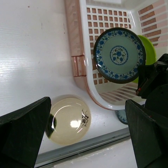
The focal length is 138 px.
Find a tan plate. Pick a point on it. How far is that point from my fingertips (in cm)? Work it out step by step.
Where the fingertips would meet: pixel (87, 100), depth ≈ 14.9 cm
Tan plate: pixel (70, 120), depth ≈ 44.4 cm
Forward = object depth − fingertip depth = 44.4 − 14.9 = 29.5 cm
Right of the fingertips ≈ -6.7 cm
Down from the fingertips ≈ 9.9 cm
Total distance = √(forward² + right² + down²) = √(29.5² + (-6.7)² + 9.9²) = 31.8 cm
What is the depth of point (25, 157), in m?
0.10
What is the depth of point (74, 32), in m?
0.34
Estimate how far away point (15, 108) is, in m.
0.37
